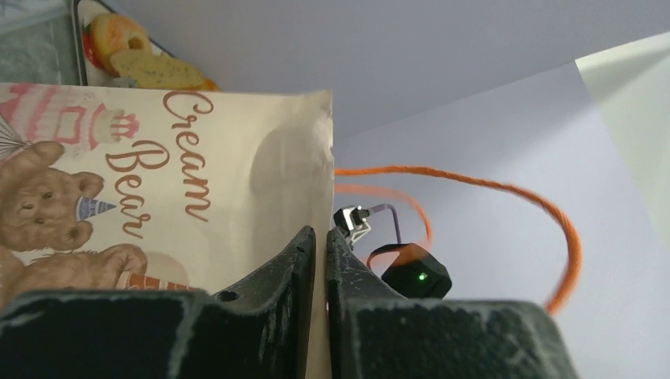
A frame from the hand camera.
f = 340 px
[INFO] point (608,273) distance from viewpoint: 74.9 centimeters
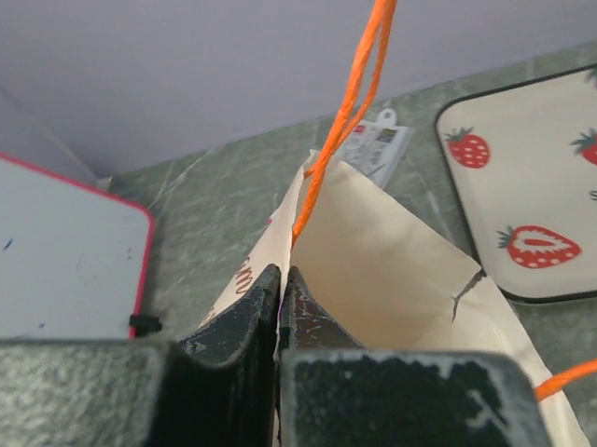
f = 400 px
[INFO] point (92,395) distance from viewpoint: 3.2 centimeters
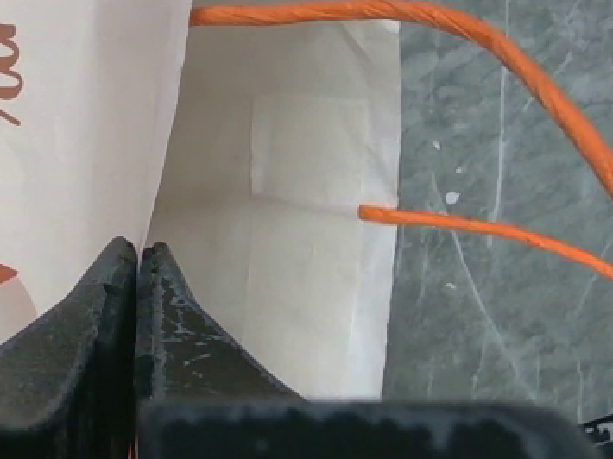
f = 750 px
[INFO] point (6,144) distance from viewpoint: 19.1 centimeters
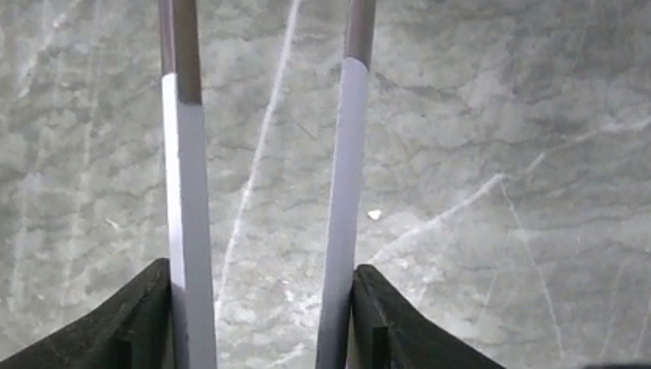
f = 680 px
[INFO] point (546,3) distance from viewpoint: 20.7 centimeters
